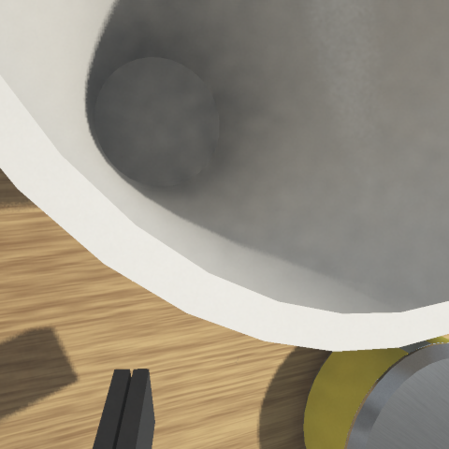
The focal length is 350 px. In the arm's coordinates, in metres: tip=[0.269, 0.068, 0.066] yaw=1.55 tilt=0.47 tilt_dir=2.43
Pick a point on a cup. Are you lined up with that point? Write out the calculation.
Cup: at (258, 145)
Going straight down, the gripper lands at: (125, 344)
Gap right in the image ~ 0.038 m
Gap up in the image ~ 0.072 m
Image right, in the arm's axes = (cos(yaw), sin(yaw)) = (cos(1.55), sin(1.55)) = (0.021, 1.000)
Image up, in the arm's axes = (-sin(yaw), cos(yaw)) = (-1.000, 0.021)
Move = gap right * image right + gap up * image up = 0.038 * (0.021, 1.000) + 0.072 * (-1.000, 0.021) = (-0.071, 0.040) m
Goal = tip + move = (0.269, 0.068) + (-0.071, 0.040) = (0.198, 0.108) m
Length of the move = sqrt((-0.071)**2 + 0.040**2) = 0.081 m
Lined up (within 0.02 m)? 0.081 >= 0.02, so no
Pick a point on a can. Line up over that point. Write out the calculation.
Can: at (404, 399)
Going straight down, the gripper lands at: (125, 344)
Gap right in the image ~ 0.098 m
Gap up in the image ~ -0.021 m
Image right, in the arm's axes = (cos(yaw), sin(yaw)) = (cos(1.55), sin(1.55)) = (0.021, 1.000)
Image up, in the arm's axes = (-sin(yaw), cos(yaw)) = (-1.000, 0.021)
Move = gap right * image right + gap up * image up = 0.098 * (0.021, 1.000) + (-0.021) * (-1.000, 0.021) = (0.023, 0.098) m
Goal = tip + move = (0.269, 0.068) + (0.023, 0.098) = (0.292, 0.166) m
Length of the move = sqrt(0.023**2 + 0.098**2) = 0.101 m
Already lined up (within 0.02 m)? 0.101 >= 0.02, so no
